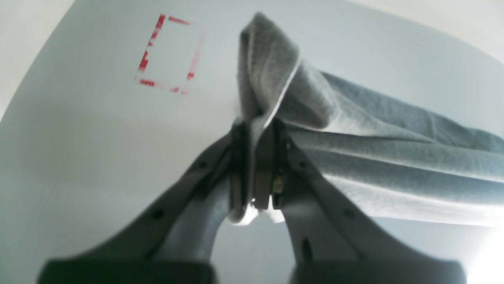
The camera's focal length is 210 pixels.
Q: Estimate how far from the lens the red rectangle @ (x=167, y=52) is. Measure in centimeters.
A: around 35.9 cm
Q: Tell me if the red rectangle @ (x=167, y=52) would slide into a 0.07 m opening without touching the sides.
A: no
